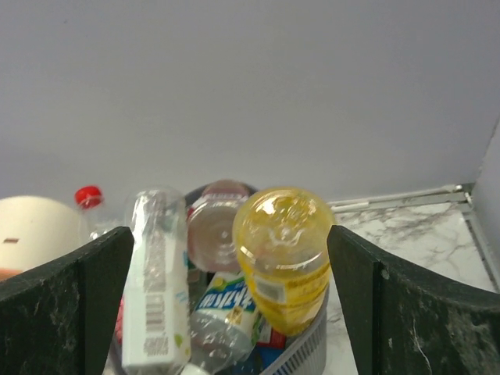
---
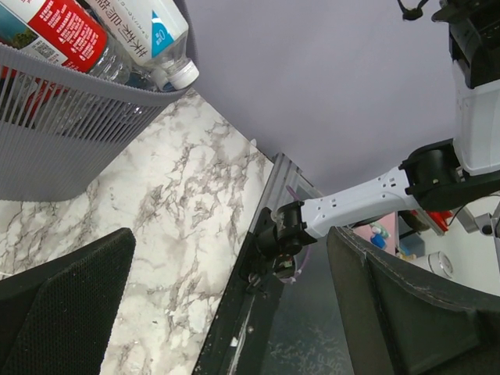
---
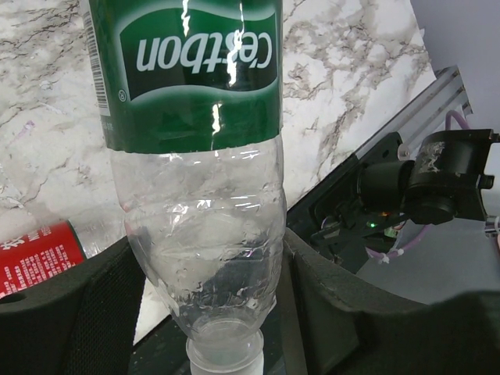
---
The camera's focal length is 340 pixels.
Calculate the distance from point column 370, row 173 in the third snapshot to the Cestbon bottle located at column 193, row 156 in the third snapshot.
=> 374 millimetres
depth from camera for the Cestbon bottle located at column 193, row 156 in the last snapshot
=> 90 millimetres
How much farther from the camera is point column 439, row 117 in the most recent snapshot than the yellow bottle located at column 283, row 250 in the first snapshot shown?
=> 359 millimetres
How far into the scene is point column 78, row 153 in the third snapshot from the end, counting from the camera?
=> 695 millimetres
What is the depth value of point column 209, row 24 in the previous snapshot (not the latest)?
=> 774 millimetres
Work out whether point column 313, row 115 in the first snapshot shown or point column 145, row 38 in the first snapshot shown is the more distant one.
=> Point column 313, row 115 in the first snapshot shown
